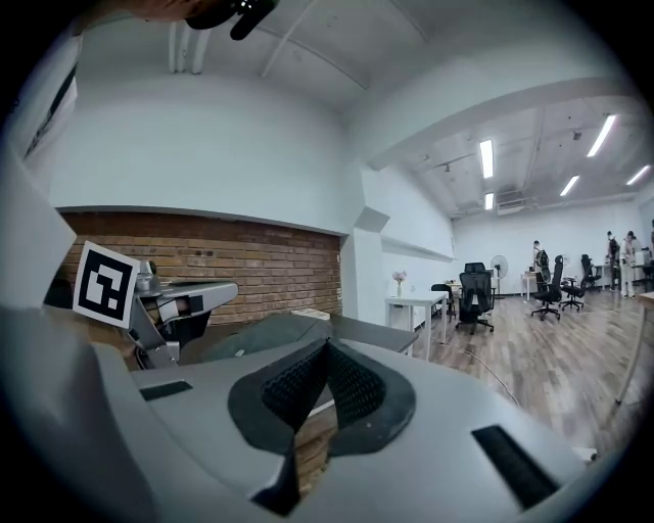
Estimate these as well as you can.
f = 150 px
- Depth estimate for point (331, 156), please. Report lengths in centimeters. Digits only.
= 135.4
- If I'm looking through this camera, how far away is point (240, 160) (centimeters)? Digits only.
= 83.5
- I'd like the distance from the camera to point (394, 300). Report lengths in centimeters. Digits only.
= 165.7
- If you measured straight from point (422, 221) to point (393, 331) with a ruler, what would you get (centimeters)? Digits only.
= 264.6
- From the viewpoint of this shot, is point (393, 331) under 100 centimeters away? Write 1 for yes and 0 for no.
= 1
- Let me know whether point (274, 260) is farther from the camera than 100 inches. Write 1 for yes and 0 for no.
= 0
